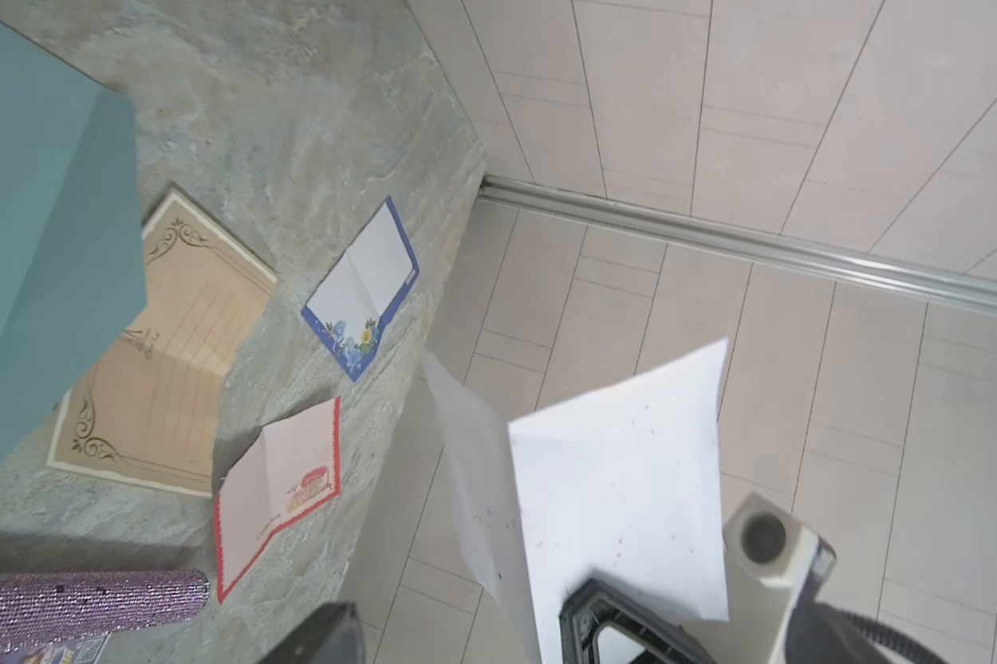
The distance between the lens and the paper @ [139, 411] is 37.1 cm.
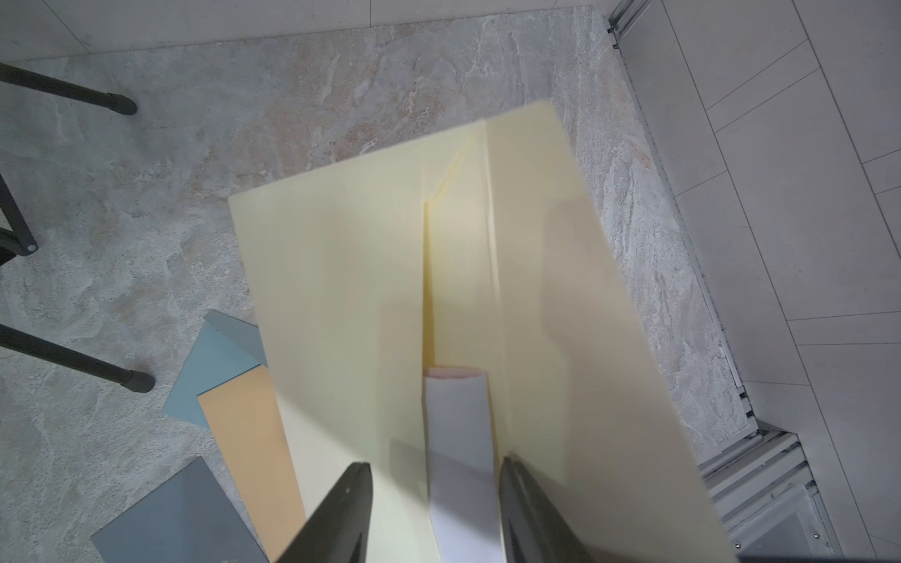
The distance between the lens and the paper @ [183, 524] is 31.4 cm.
